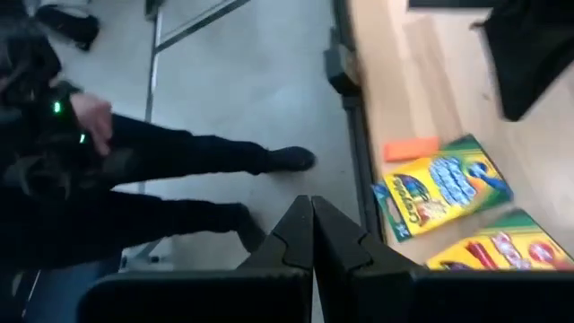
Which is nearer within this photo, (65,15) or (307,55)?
(307,55)

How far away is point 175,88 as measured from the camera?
2.026 meters

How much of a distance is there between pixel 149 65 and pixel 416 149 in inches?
95.37

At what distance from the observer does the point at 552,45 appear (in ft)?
0.607

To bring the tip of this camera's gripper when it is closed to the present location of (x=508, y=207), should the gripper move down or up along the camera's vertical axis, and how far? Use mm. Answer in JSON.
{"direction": "down", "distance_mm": 27}

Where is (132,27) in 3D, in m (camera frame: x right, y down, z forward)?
(-1.371, -1.189, 2.586)

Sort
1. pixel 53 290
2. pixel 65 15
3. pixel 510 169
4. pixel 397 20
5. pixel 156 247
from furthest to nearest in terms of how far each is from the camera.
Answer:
pixel 65 15 > pixel 156 247 > pixel 53 290 > pixel 397 20 > pixel 510 169

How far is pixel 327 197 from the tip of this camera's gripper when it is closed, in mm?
1182

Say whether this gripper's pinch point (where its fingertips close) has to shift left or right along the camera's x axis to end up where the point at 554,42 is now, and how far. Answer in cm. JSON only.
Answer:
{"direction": "right", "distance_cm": 16.0}

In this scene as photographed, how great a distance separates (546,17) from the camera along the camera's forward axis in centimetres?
17.5

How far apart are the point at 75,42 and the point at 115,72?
0.803m

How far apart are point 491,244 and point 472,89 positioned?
0.552ft

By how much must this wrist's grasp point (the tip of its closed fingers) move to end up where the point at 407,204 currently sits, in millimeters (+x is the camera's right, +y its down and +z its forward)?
(116, 27, 194)

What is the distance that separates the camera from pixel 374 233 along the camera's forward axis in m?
0.336

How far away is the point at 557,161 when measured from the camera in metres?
0.271

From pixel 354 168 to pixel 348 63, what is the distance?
130 millimetres

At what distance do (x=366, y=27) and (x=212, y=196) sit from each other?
136.4 cm

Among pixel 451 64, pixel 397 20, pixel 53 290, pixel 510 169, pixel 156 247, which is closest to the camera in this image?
pixel 510 169

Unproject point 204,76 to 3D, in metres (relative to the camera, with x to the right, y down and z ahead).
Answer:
(-0.524, -0.543, 1.888)

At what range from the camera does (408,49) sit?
371 millimetres

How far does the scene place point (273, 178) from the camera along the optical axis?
4.707 ft

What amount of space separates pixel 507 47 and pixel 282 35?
155.9 cm

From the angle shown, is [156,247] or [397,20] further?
[156,247]

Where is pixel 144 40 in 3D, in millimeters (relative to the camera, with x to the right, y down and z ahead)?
(-1174, -997, 2415)

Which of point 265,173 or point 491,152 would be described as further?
point 265,173

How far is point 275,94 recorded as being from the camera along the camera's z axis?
1.551 m

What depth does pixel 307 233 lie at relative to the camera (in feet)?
0.242
